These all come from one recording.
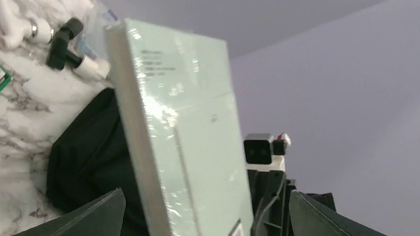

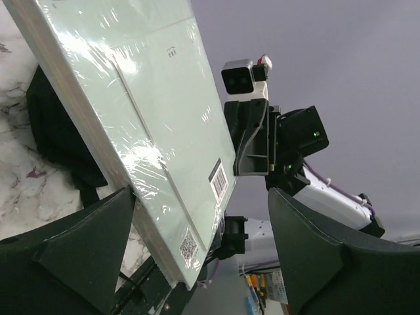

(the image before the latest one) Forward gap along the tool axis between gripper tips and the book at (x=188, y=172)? 4.2 centimetres
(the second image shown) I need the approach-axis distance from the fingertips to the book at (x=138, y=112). 3.6 centimetres
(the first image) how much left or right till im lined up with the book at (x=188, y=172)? 1.5 centimetres to the left
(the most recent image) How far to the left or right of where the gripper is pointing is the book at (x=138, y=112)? 3.6 centimetres to the left
